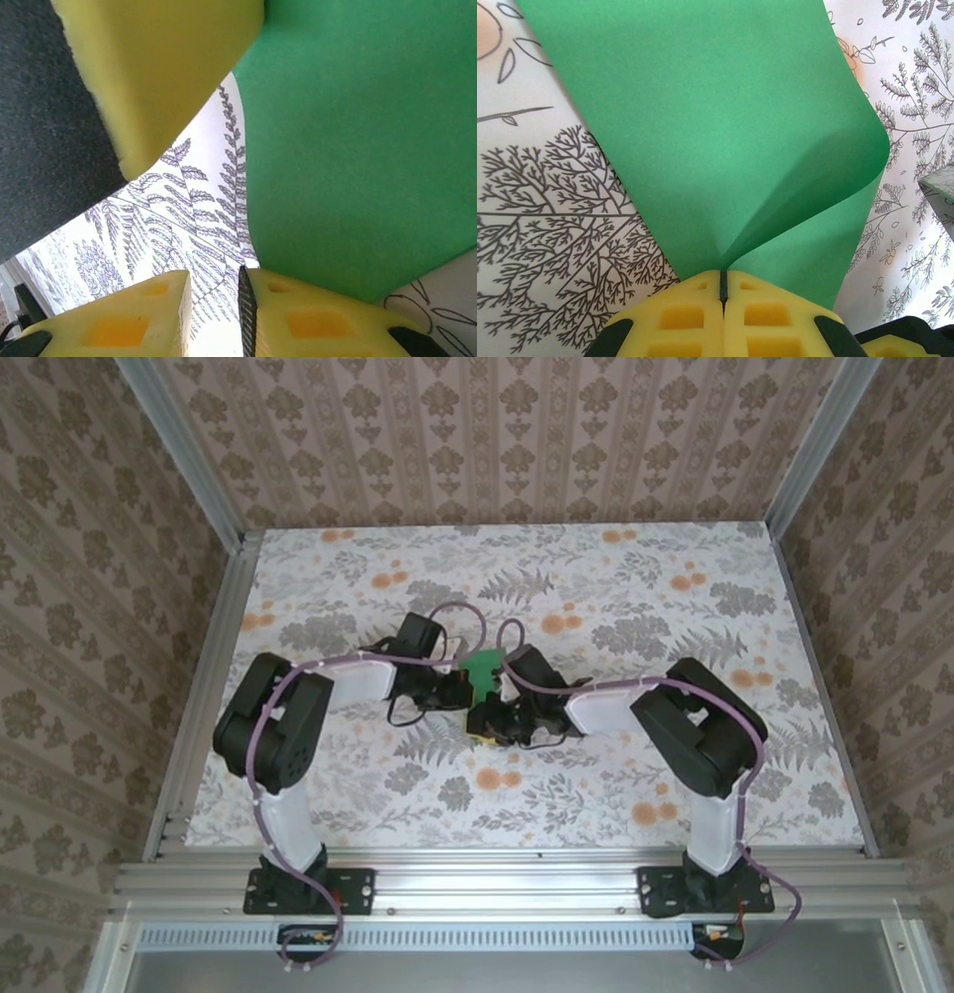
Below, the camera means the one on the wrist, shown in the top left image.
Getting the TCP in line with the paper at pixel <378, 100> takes 2.6 cm right and 5.1 cm up.
